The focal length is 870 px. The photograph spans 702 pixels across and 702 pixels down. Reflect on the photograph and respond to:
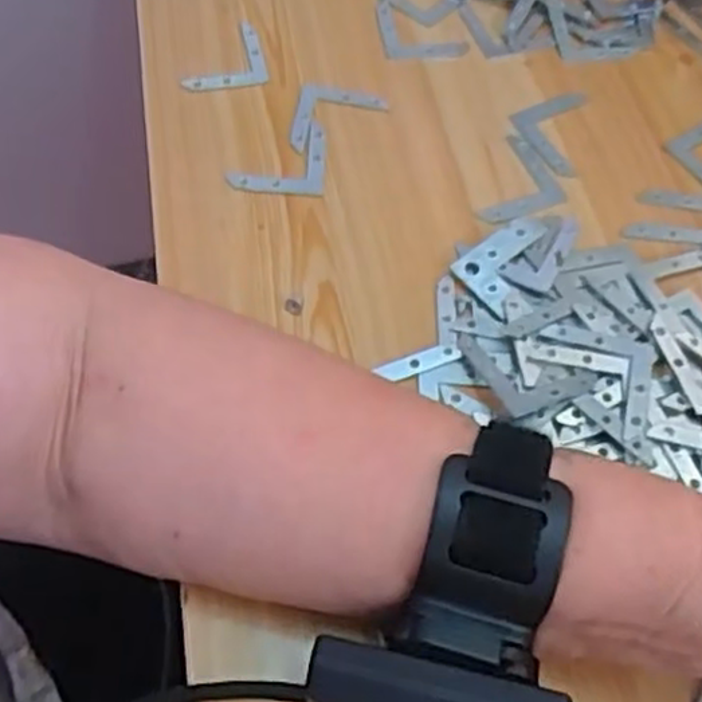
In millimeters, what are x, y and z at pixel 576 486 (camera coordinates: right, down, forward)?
(62, 36, 246)

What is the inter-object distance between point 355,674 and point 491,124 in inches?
10.34

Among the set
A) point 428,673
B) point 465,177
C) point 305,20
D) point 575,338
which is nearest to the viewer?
point 428,673

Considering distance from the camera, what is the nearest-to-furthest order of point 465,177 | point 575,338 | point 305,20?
point 575,338 < point 465,177 < point 305,20

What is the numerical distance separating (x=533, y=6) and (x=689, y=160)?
4.95 inches

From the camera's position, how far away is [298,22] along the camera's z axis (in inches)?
16.86

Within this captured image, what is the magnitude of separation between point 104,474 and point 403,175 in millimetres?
196

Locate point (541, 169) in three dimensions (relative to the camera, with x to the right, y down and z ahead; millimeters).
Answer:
(89, -85, 400)

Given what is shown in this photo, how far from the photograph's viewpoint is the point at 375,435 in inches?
9.85

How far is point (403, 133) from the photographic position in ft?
1.309

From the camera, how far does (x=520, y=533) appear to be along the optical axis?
0.784 feet

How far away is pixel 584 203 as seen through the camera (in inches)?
15.30

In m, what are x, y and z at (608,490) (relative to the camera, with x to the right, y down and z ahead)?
(0.069, 0.037, 0.243)

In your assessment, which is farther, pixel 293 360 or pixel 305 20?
pixel 305 20

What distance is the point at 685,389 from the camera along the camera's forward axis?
34.0cm

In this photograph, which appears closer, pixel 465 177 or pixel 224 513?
pixel 224 513

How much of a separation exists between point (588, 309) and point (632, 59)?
0.554 ft

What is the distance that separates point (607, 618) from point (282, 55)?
0.298m

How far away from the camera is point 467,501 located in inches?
9.56

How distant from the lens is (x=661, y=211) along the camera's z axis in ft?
1.288

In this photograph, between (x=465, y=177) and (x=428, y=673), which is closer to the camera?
(x=428, y=673)

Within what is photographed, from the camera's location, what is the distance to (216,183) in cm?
37.5

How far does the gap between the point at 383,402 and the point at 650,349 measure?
0.459 ft
